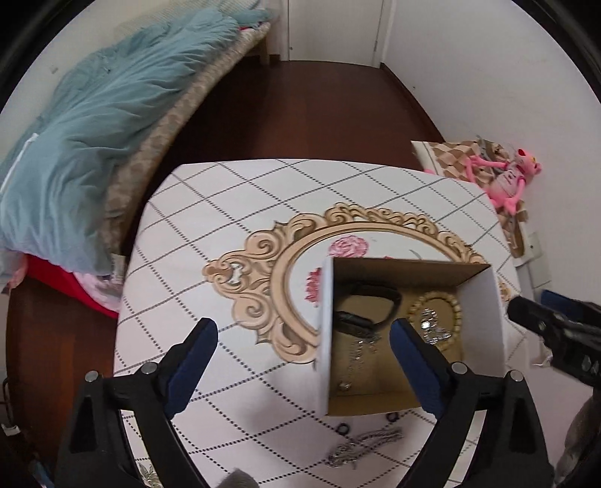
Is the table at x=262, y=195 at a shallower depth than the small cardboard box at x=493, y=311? No.
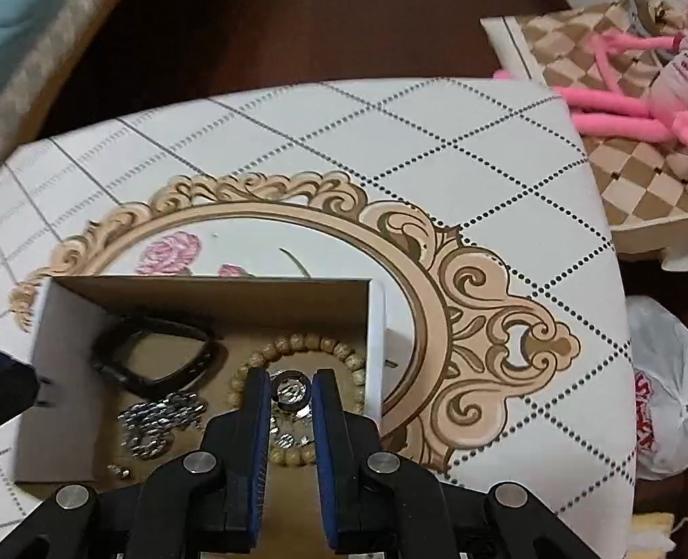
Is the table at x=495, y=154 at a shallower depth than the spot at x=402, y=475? No.
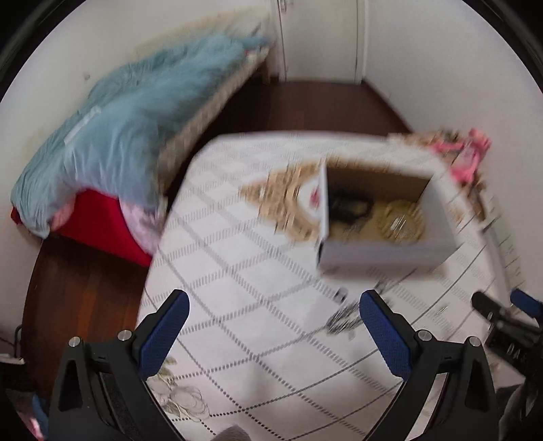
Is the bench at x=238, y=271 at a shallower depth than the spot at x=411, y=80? Yes.
